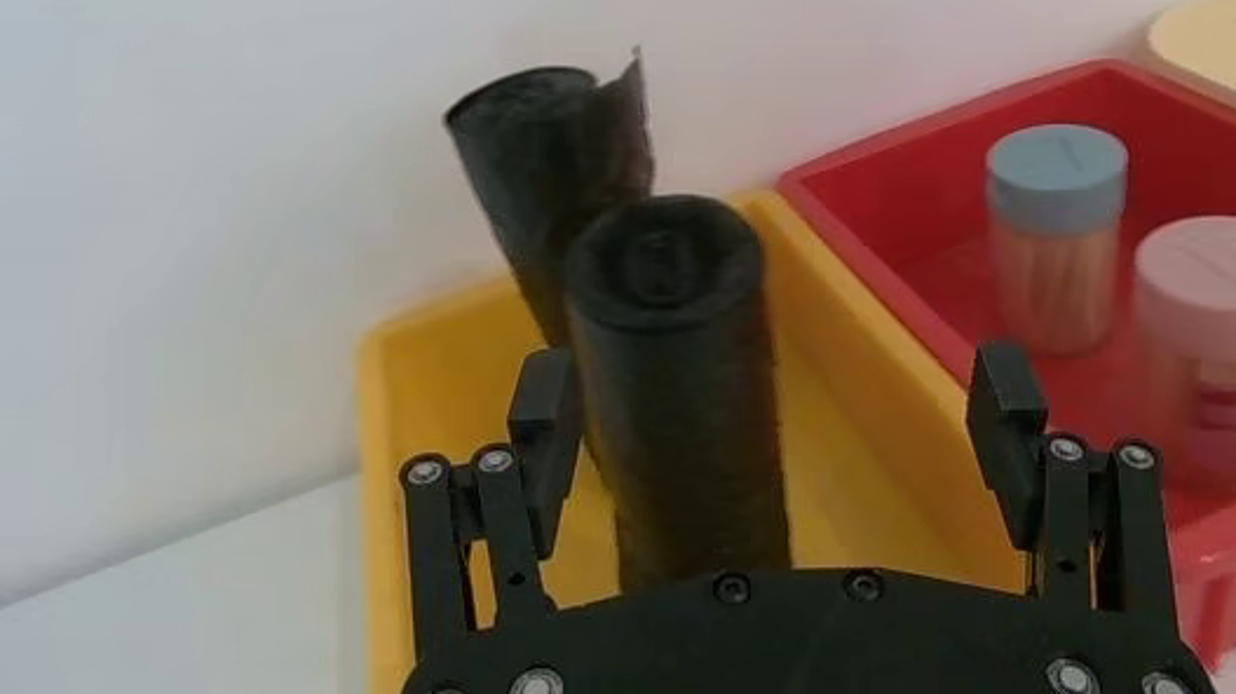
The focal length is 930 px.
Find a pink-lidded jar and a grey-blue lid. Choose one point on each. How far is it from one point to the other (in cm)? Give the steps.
Pink-lidded jar: pixel (1227, 284), depth ≈ 27.2 cm
Grey-blue lid: pixel (1056, 179), depth ≈ 33.6 cm
Difference in the image plane ≈ 4.9 cm
Depth difference = 33.6 - 27.2 = 6.4 cm
Distance = √(difference in the image plane² + depth difference²) = √(4.9² + 6.4²) = 8.1 cm
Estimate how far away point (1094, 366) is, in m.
0.373
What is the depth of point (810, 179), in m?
0.404
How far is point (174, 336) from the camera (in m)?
0.363
